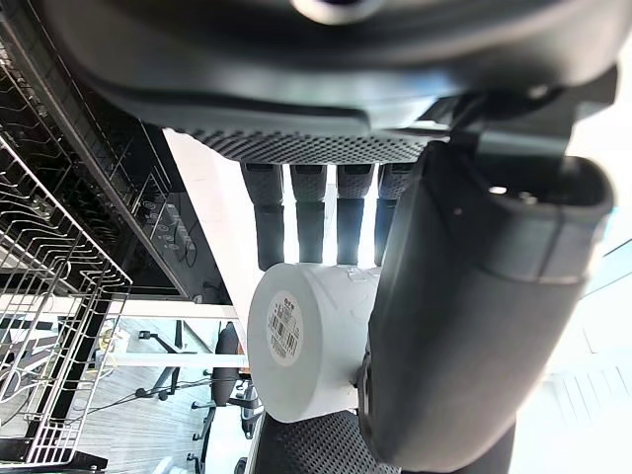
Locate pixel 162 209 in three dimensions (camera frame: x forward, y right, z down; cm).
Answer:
(45.1, -25.9, -6.5)

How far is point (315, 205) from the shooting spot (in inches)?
5.73

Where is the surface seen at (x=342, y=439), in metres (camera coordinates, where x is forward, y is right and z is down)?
(0.125, 0.005, 0.079)

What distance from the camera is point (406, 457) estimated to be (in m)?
0.07

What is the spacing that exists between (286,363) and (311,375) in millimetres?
14

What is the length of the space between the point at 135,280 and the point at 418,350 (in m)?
0.73

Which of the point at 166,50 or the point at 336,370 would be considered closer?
the point at 166,50

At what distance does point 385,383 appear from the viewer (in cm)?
6.5

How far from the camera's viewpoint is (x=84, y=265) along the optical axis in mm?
555

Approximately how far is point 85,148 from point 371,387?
1.376ft

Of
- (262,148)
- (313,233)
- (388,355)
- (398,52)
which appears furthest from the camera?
(313,233)

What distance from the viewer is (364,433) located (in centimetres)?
7.9

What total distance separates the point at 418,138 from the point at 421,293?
44mm

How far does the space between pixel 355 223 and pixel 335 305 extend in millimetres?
61

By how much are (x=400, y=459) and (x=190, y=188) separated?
13.32 inches

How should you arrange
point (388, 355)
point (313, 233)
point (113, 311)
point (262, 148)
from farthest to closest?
point (113, 311)
point (313, 233)
point (262, 148)
point (388, 355)

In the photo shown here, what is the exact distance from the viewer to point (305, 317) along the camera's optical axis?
0.349 feet

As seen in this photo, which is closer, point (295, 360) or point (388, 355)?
point (388, 355)

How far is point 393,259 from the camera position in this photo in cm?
6.1

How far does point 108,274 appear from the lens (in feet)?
1.96

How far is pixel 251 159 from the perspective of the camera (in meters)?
0.10

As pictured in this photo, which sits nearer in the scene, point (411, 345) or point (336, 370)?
point (411, 345)

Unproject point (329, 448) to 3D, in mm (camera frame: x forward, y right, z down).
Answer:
(122, -1, 81)
